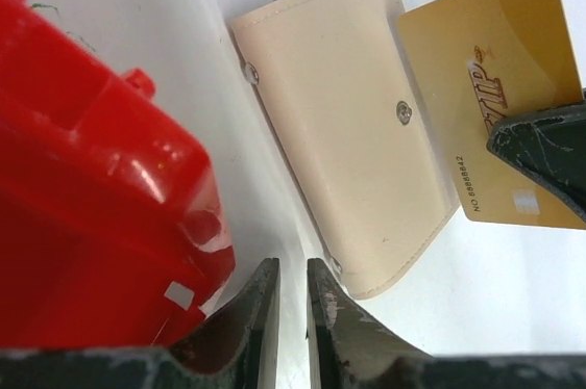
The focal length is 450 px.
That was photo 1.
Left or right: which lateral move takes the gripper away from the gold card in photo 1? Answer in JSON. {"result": "left"}
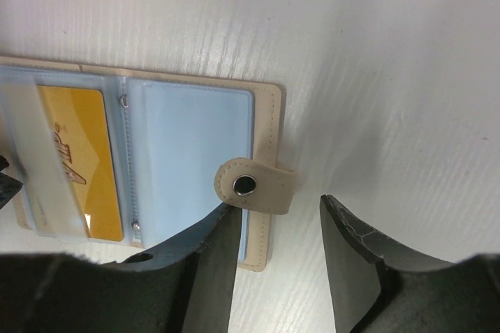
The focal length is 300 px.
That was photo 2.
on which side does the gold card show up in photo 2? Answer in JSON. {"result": "left"}
